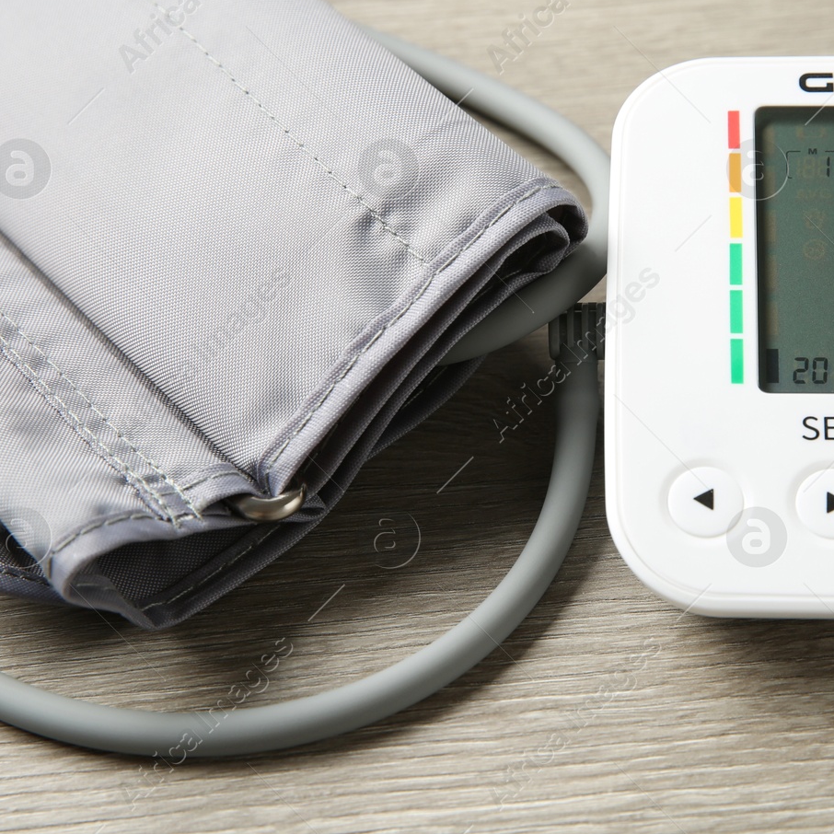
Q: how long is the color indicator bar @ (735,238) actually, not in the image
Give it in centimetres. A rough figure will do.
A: approximately 6 cm
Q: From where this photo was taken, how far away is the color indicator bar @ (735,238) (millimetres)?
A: approximately 287 mm
